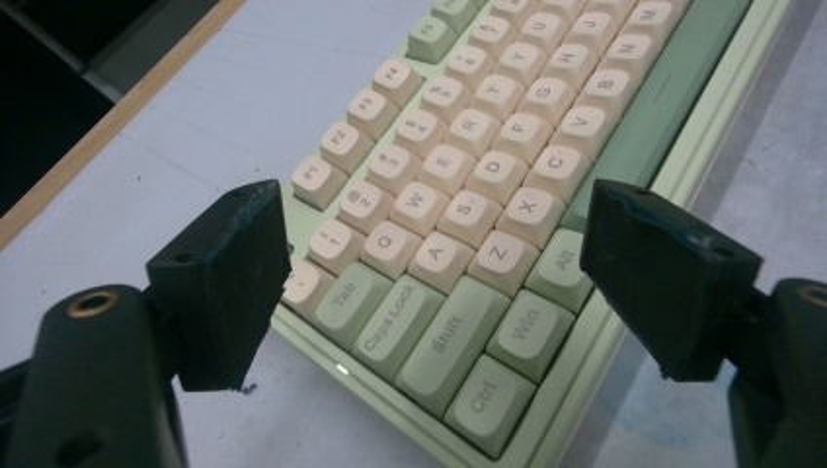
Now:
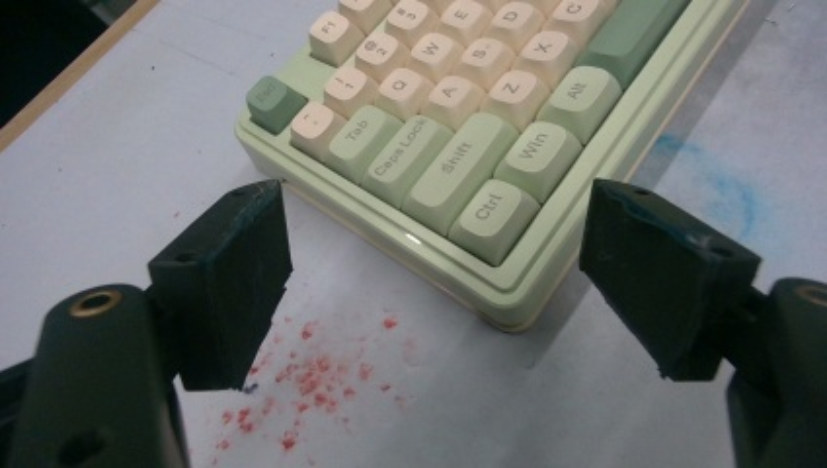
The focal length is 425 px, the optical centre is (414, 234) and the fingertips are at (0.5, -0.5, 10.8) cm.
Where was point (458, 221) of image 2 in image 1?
[453, 409]
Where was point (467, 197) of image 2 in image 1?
[461, 378]
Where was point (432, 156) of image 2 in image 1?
[422, 326]
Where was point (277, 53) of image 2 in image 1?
[262, 168]
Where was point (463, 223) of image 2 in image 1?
[458, 414]
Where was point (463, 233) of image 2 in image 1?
[458, 425]
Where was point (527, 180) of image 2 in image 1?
[523, 363]
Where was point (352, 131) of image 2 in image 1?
[339, 295]
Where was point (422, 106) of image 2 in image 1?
[410, 265]
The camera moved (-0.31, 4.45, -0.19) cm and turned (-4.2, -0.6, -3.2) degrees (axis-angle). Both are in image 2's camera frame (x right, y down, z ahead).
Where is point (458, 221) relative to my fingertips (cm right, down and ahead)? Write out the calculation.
Same point in image 1: (453, 409)
Lens distortion: small
Corrected for the turn = (453, 409) rotated by (4.2, 0.6, 3.2) degrees = (448, 376)
Parallax in y = 376 - 221 = 155 px
Pixels from centre = 376 - 234 = 142 px
Depth = (focal length * move down - pixels from centre * move ahead) / parallax = (425 * 4.45 - 142 * (-0.19)) / 155 = (1891.25 - (-26.98)) / 155 = 1918.23 / 155 = 12.4 cm
Right of the camera = (x - centre x) * depth / focal length = (458 - 414) * 12.4 / 425 = 1.3 cm
Down from the camera = (y - centre y) * depth / focal length = (221 - 234) * 12.4 / 425 = -0.4 cm
Offset = (right, down, depth) - fingertips = (1.3, -0.4, 12.4) - (0.5, -0.5, 10.8) = (0.8, 0.1, 1.6) cm
Between the fingers? no
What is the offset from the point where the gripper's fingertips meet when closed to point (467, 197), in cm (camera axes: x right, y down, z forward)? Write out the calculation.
Same point in image 1: (461, 378)
Lens distortion: small
Corrected for the turn = (461, 378) rotated by (4.2, 0.6, 3.2) degrees = (457, 347)
Parallax in y = 347 - 197 = 150 px
Pixels from centre = 347 - 234 = 113 px
Depth = (focal length * move down - pixels from centre * move ahead) / parallax = (425 * 4.45 - 113 * (-0.19)) / 150 = (1891.25 - (-21.47)) / 150 = 1912.72 / 150 = 12.8 cm
Right of the camera = (x - centre x) * depth / focal length = (467 - 414) * 12.8 / 425 = 1.6 cm
Down from the camera = (y - centre y) * depth / focal length = (197 - 234) * 12.8 / 425 = -1.1 cm
Offset = (right, down, depth) - fingertips = (1.6, -1.1, 12.8) - (0.5, -0.5, 10.8) = (1.1, -0.6, 2.0) cm
Between the fingers? no
